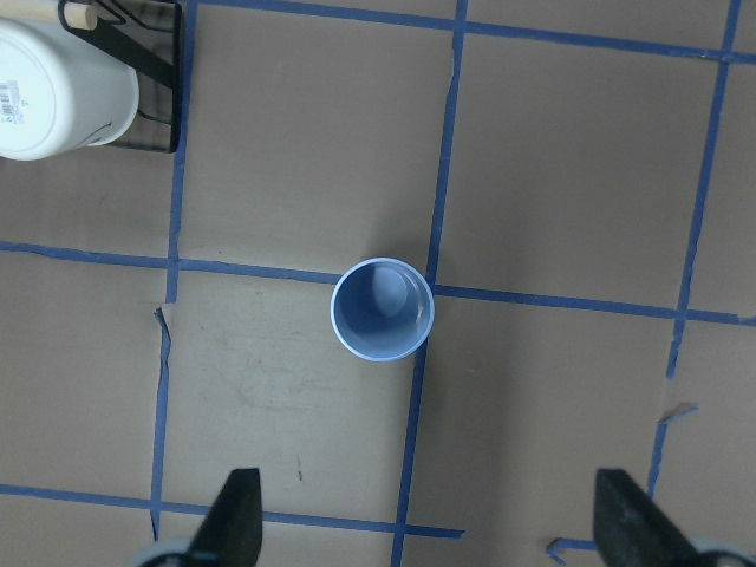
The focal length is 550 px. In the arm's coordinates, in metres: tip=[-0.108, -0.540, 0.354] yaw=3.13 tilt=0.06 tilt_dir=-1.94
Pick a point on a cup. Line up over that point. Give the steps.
Cup: at (382, 300)
Where the gripper would land: (389, 330)
Gap right in the image ~ -0.005 m
Gap up in the image ~ 0.024 m
Image right, in the arm's axes = (cos(yaw), sin(yaw)) = (cos(3.13), sin(3.13)) = (-1.000, 0.012)
Image up, in the arm's axes = (-sin(yaw), cos(yaw)) = (-0.012, -1.000)
Move = gap right * image right + gap up * image up = -0.005 * (-1.000, 0.012) + 0.024 * (-0.012, -1.000) = (0.005, -0.024) m
Goal = tip + move = (-0.108, -0.540) + (0.005, -0.024) = (-0.103, -0.564) m
Length of the move = sqrt(0.005**2 + (-0.024)**2) = 0.025 m
Already lined up (within 0.02 m)? 0.025 >= 0.02, so no
